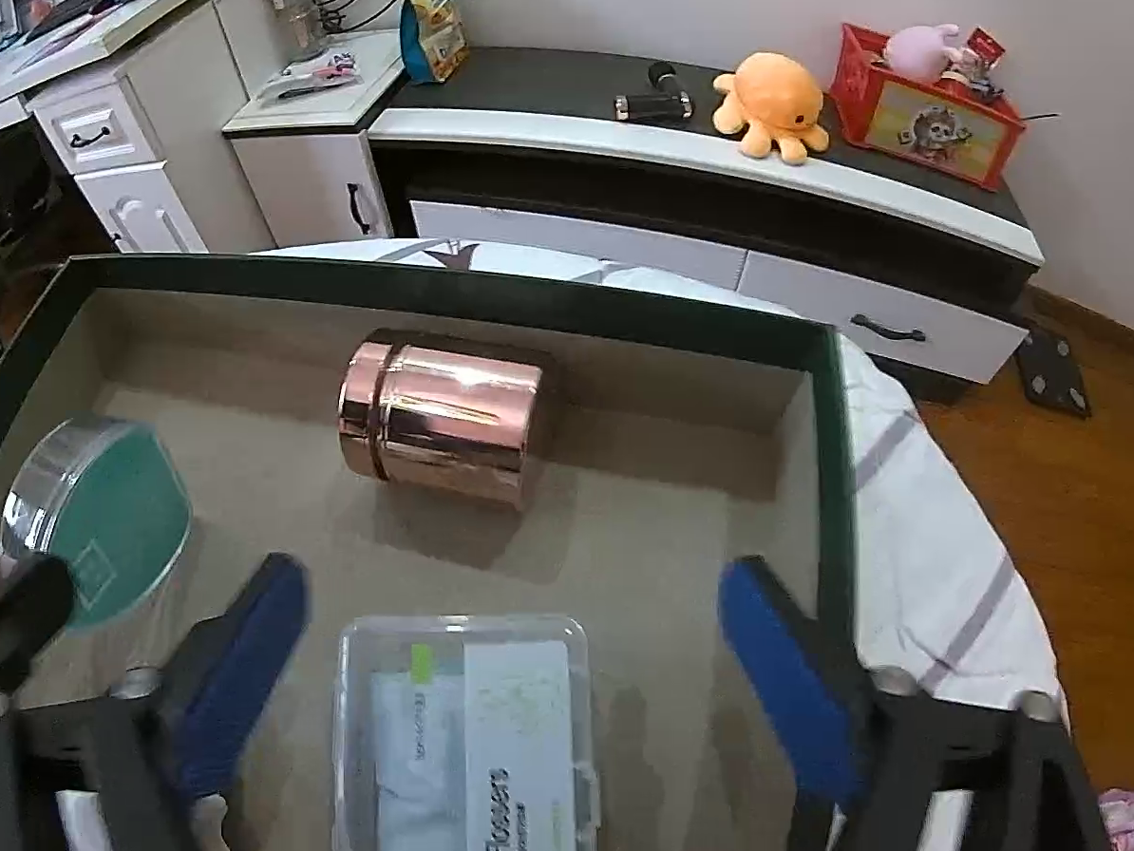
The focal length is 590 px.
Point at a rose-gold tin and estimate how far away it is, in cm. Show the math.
Position in the image: (450, 419)
Endpoints: (425, 484), (453, 350)
Apparent size = √((453 − 425)² + (484 − 350)²) = 137 px
True size ≈ 3.6 cm
Depth = focal length × true size ÷ apparent size = 590 × 3.6 ÷ 137 = 15.5 cm
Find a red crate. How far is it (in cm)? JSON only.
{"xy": [940, 127], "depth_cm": 68.9}
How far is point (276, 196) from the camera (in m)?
1.026
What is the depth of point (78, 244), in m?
1.438
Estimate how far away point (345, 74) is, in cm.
89.3
